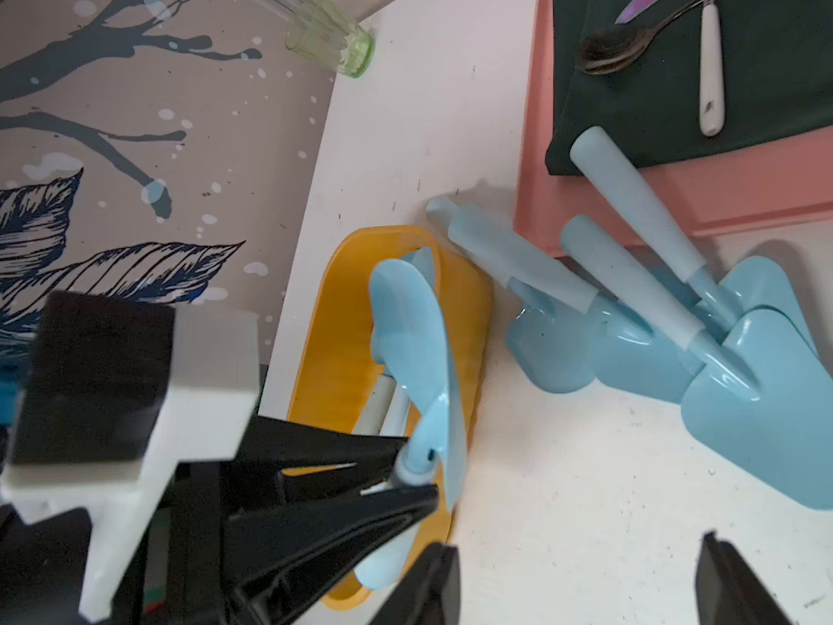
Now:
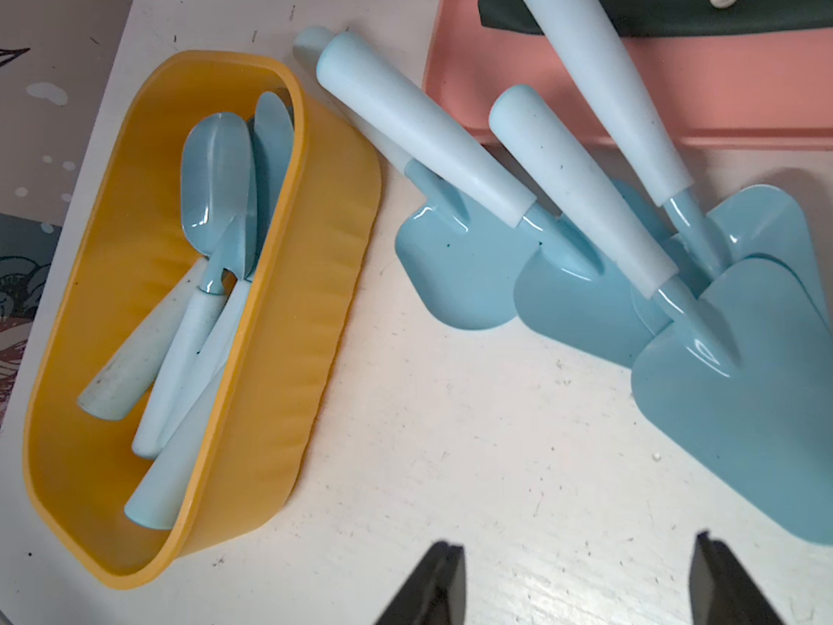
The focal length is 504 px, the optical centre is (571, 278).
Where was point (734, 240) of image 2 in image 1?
[741, 298]
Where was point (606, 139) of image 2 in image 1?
[640, 241]
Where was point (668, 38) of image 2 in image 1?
[675, 163]
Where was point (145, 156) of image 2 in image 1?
[334, 304]
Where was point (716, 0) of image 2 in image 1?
[706, 132]
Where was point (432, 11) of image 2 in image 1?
[514, 169]
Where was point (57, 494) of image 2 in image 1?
hidden
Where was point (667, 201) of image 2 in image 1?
[690, 278]
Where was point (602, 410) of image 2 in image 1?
[667, 441]
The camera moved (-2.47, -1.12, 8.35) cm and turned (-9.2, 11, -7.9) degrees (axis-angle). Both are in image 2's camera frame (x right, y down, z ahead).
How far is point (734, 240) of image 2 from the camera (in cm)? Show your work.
Same point in image 1: (741, 298)
Lens distortion: small
Without the rotation = (741, 298) rotated by (9.2, -11, 7.9) degrees = (640, 233)
Shift in x = 640 - 734 = -94 px
Pixels from centre = 640 - 571 = 69 px
Depth = (focal length * move right - pixels from centre * move ahead) / shift = (504 * (-2.47) - 69 * 8.35) / (-94) = (-1244.88 - 576.15) / (-94) = -1821.03 / (-94) = 19.4 cm
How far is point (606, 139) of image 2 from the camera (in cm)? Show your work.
Same point in image 1: (640, 241)
Lens distortion: small, but non-square pixels can throw off triangulation
Depth ≈ 23.1 cm
